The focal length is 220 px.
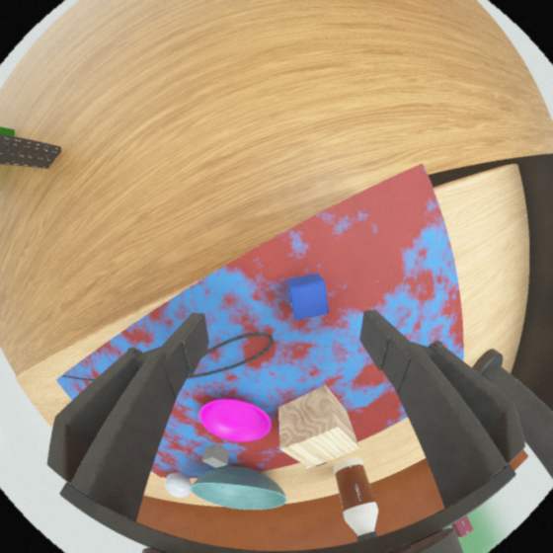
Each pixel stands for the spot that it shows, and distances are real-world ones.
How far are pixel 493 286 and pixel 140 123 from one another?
1.397 metres

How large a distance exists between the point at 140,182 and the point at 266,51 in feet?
3.068

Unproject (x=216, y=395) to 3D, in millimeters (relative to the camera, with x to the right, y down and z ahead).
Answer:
(-68, 136, 214)

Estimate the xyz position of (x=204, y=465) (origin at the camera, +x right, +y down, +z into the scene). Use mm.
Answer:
(-127, 334, 264)

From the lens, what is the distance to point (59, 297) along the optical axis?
981mm

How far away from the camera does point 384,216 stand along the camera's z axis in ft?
0.556

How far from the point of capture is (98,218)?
872 millimetres

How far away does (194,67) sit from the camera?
2.252ft

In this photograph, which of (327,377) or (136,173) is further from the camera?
(136,173)

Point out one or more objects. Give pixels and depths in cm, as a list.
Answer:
- block [308,296]: 15.7 cm
- bottle [356,498]: 18.6 cm
- bowl [235,420]: 22.1 cm
- ball [178,484]: 24.0 cm
- cube [316,428]: 16.5 cm

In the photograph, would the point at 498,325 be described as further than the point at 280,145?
No

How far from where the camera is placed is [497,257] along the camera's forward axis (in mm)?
182

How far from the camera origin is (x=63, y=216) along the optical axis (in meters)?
0.851

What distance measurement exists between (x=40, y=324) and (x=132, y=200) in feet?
5.174

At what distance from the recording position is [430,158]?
0.821 m

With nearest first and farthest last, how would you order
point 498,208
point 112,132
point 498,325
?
point 498,208
point 498,325
point 112,132

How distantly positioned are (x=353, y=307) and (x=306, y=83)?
1.100 meters

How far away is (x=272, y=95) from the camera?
2.475 feet
